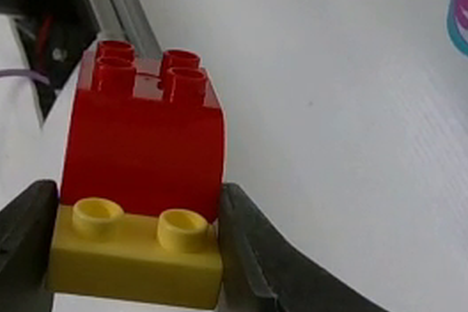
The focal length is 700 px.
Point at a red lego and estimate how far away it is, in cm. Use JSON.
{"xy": [146, 119], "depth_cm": 14.4}
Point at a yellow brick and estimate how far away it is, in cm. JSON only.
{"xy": [107, 252], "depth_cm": 12.2}
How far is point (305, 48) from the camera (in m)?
0.395
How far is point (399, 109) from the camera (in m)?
0.341
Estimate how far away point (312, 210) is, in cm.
37.9
